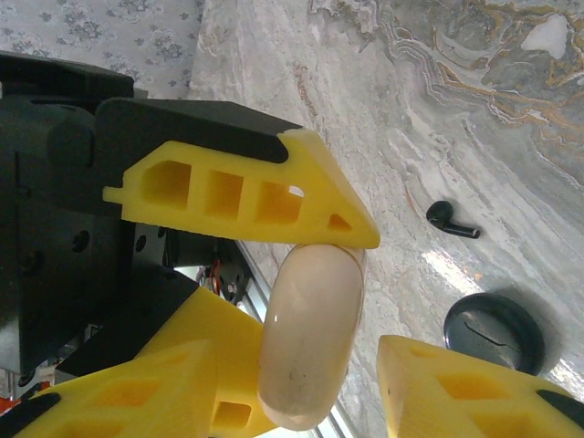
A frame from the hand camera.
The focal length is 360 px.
<question>the puck at (493, 333) or the charging case at (310, 338) nearer to camera</question>
<answer>The charging case.</answer>
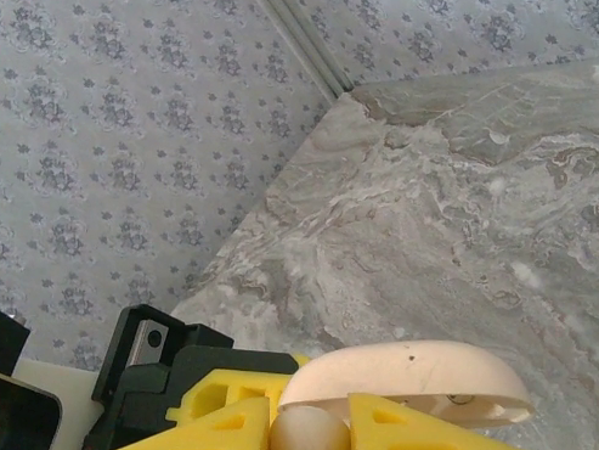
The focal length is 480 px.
<question>the surface at (342, 277) or the surface at (462, 258) nearer to camera</question>
<answer>The surface at (462, 258).</answer>
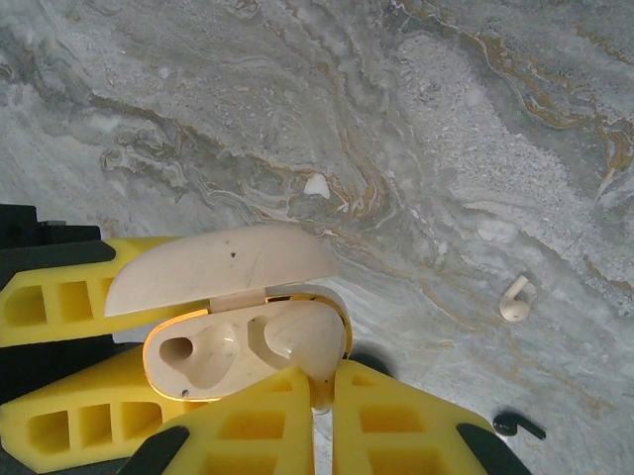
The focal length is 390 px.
<question>the surface at (31, 451) or the tabletop at (446, 148) nearer to camera</question>
<answer>The surface at (31, 451).</answer>
